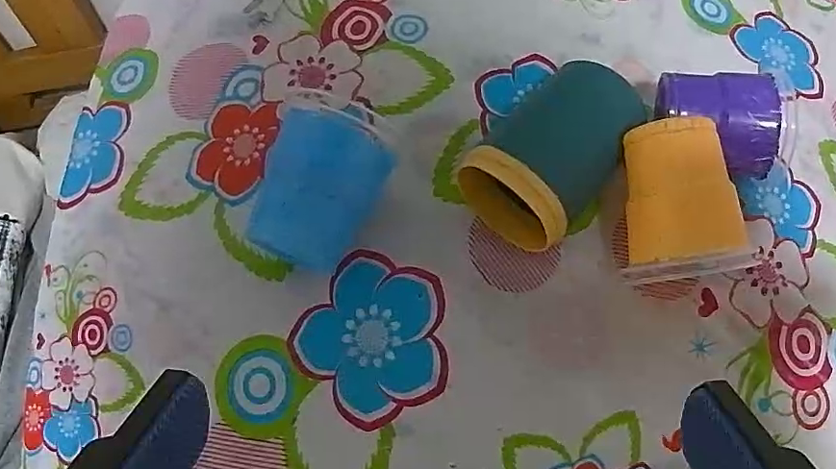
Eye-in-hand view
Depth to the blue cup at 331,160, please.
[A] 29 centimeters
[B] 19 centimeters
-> A
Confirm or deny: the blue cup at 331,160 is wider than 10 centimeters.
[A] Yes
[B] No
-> B
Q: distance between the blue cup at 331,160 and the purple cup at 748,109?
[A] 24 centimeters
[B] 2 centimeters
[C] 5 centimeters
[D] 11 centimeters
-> A
